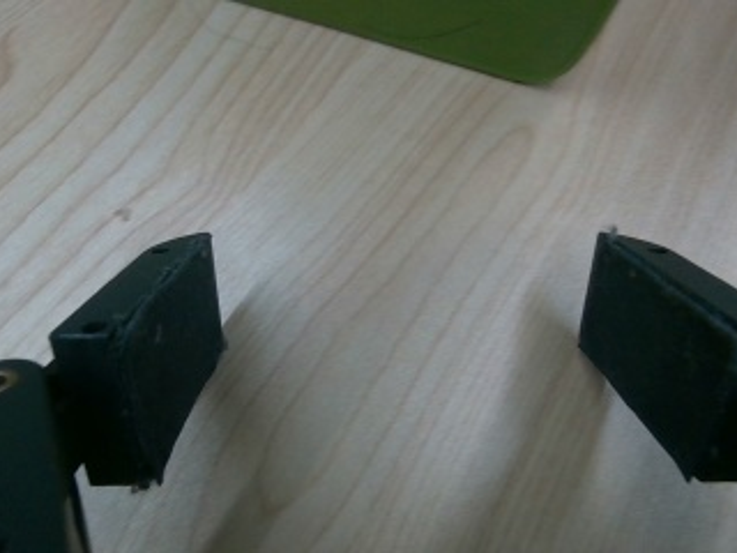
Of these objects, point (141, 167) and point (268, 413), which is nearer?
point (268, 413)

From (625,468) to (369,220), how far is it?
80 mm

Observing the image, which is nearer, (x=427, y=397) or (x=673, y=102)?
(x=427, y=397)

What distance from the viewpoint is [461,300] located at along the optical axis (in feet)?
0.392

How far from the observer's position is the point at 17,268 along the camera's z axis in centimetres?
12.2

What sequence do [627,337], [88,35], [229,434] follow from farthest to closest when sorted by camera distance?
[88,35], [229,434], [627,337]

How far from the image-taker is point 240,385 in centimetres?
10.7

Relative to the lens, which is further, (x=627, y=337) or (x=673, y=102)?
(x=673, y=102)

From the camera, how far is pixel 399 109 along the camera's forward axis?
140mm

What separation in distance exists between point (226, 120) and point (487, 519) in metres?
0.118

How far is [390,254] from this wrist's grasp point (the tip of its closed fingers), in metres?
0.016

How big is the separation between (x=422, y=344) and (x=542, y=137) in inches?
2.63

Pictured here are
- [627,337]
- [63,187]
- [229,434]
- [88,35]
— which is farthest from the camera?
[88,35]

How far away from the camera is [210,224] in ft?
0.416

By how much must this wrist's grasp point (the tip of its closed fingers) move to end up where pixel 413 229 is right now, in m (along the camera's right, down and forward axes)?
(0.007, -0.007, 0.018)

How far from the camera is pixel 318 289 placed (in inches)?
4.74

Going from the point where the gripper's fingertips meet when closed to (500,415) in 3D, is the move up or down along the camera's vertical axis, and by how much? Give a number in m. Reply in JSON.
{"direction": "down", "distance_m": 0.035}

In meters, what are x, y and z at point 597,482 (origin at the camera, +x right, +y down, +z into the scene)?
(0.048, 0.043, 0.105)

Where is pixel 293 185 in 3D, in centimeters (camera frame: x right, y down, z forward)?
(-2.0, -2.4, 13.1)

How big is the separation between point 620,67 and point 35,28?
0.579ft

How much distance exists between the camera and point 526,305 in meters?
0.119

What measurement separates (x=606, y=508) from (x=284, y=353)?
76mm

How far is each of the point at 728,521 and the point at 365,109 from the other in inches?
4.90

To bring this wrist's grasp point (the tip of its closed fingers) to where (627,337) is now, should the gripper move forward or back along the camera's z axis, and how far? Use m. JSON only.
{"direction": "back", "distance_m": 0.020}

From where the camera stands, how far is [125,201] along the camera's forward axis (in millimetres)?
129

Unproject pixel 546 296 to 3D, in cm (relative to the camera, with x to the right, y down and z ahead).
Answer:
(4.3, 0.5, 11.9)

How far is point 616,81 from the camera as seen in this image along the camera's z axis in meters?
0.143
